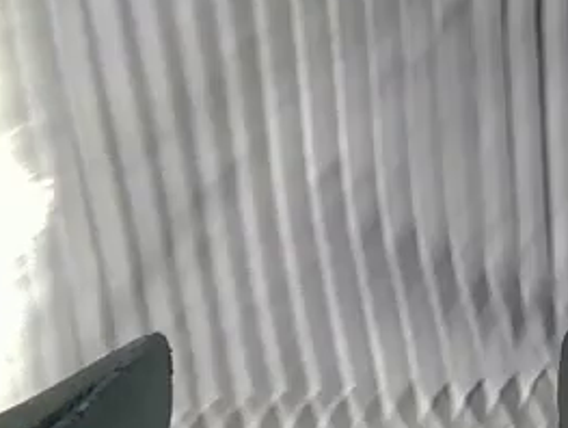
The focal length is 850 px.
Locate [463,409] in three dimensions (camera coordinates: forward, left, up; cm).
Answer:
(26.2, -5.7, -6.2)

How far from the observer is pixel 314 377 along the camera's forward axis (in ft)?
0.855

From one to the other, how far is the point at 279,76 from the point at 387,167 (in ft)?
0.131

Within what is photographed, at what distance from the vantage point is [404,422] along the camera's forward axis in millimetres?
263

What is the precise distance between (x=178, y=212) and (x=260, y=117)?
0.036 meters

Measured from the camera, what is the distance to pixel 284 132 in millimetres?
246

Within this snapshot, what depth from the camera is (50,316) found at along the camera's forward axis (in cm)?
25.9

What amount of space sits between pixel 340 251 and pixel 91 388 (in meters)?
0.140

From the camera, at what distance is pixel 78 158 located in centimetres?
24.9

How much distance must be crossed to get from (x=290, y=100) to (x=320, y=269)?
0.050 meters

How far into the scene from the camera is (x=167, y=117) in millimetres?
246

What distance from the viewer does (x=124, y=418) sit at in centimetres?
12.6

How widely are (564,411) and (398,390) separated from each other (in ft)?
0.422

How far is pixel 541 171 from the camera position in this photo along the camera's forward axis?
246 millimetres

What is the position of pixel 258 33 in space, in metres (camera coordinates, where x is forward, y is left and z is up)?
(0.240, 0.007, 0.050)

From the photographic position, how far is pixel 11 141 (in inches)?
9.78

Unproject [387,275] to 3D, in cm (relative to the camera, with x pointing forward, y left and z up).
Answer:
(25.3, -3.1, -1.9)

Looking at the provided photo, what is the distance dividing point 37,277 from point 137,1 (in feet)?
0.276
